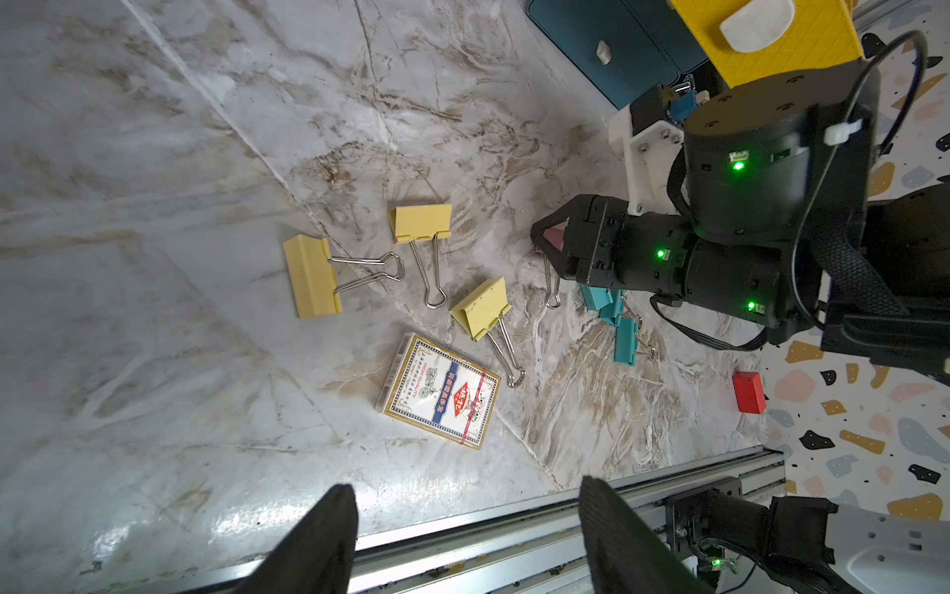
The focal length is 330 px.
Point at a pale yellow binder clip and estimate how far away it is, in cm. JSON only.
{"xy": [318, 291], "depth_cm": 22.3}
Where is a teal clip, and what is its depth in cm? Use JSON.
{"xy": [598, 298], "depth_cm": 36.2}
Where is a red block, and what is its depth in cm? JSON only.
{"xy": [747, 380], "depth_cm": 53.7}
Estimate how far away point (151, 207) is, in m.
0.190
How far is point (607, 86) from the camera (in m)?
0.422
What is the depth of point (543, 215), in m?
0.355
